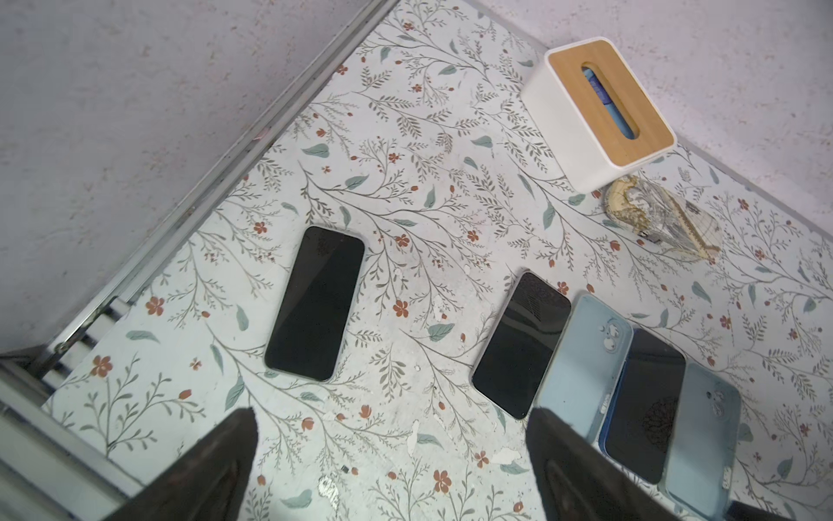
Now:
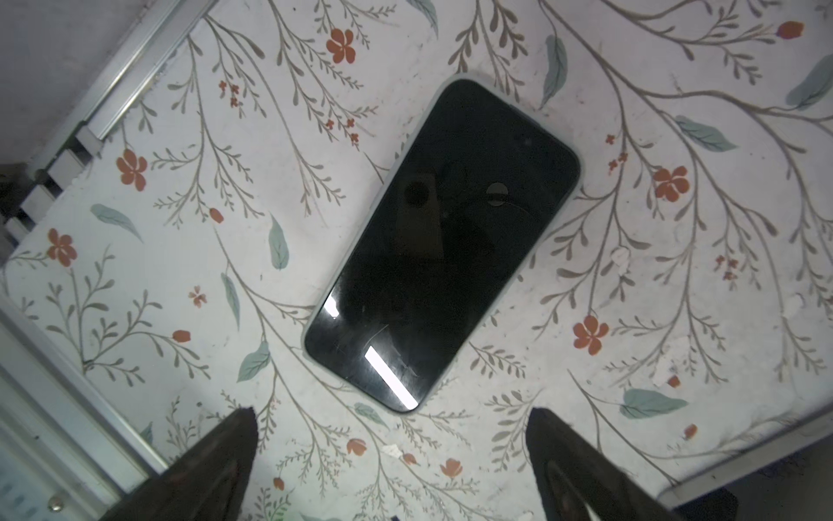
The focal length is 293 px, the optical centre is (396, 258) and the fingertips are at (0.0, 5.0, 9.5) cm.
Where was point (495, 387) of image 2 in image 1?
[370, 351]
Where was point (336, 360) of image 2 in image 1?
[284, 363]
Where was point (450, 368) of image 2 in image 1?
[345, 349]
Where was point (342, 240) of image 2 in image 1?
[275, 304]
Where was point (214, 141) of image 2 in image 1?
[203, 279]
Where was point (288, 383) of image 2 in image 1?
[258, 397]
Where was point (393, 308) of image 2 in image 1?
[307, 326]
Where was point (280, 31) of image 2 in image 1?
[232, 228]
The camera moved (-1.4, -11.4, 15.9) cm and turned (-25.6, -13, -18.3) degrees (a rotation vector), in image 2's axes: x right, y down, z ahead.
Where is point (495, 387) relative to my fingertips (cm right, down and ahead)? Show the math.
Same point in image 1: (370, 351)
Lens distortion: small
Corrected for the turn = (370, 351) rotated by (25.6, 13, 18.3) degrees = (430, 217)
Disparity in y = 217 − 387 = -170 px
Pixels from centre = 217 − 258 = -41 px
Depth = (focal length × move down − pixels from centre × move ahead) / disparity = (293 × (-11.4) − (-41) × 15.9) / (-170) = (-3340.2 − (-651.9)) / (-170) = -2688.3 / (-170) = 15.8 cm
Right of the camera ≈ 5.4 cm
Down from the camera ≈ 6.6 cm
From the fingertips = (right, down, depth) − fingertips = (5.4, 6.6, 15.8) − (0.0, 5.0, 9.5) = (5.4, 1.6, 6.3) cm
Is that point where the fingertips would close? no
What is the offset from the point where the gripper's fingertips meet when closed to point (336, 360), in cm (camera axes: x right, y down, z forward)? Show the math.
Same point in image 1: (284, 363)
Lens distortion: small
Corrected for the turn = (284, 363) rotated by (25.6, 13, 18.3) degrees = (353, 201)
Disparity in y = 201 − 360 = -159 px
Pixels from centre = 201 − 258 = -57 px
Depth = (focal length × move down − pixels from centre × move ahead) / disparity = (293 × (-11.4) − (-57) × 15.9) / (-159) = (-3340.2 − (-906.3)) / (-159) = -2433.9 / (-159) = 15.3 cm
Right of the camera ≈ -3.1 cm
Down from the camera ≈ 5.0 cm
From the fingertips = (right, down, depth) − fingertips = (-3.1, 5.0, 15.3) − (0.0, 5.0, 9.5) = (-3.1, 0.0, 5.8) cm
Is that point where the fingertips would close? no
